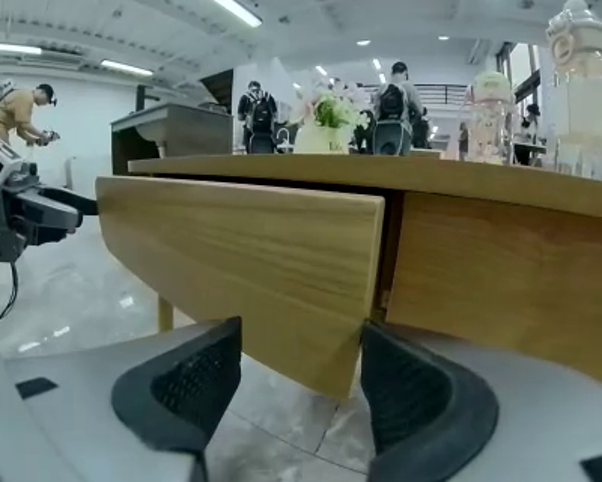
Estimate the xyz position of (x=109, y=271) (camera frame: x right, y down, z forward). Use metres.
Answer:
(-0.836, 0.155, 0.834)

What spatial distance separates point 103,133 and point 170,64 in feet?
7.266

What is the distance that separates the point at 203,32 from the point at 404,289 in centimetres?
452.4

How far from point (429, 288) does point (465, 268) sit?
0.025m

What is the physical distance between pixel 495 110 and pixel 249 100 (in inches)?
103.15

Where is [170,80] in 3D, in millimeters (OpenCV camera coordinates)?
(-3363, -3978, 4488)

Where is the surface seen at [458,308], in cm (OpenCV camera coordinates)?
(9.4, 4.2, 12.0)

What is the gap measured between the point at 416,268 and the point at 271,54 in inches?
196.63

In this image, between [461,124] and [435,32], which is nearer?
[461,124]

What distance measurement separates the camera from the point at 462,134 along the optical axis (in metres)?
0.346

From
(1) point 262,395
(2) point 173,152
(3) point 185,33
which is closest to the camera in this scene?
(1) point 262,395

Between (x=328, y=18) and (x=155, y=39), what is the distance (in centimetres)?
321.2

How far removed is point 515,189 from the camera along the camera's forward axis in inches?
3.05

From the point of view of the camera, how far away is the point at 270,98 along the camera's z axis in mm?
2357

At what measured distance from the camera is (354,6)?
7.331ft

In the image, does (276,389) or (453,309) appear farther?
(276,389)

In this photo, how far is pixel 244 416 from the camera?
1.260 feet

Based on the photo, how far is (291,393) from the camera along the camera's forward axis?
1.453ft

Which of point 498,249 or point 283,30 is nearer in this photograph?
point 498,249

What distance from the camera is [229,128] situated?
125.2cm

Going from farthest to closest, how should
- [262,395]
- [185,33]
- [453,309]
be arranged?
1. [185,33]
2. [262,395]
3. [453,309]

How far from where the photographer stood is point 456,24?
2057 mm

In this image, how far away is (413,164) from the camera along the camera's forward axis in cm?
9.6
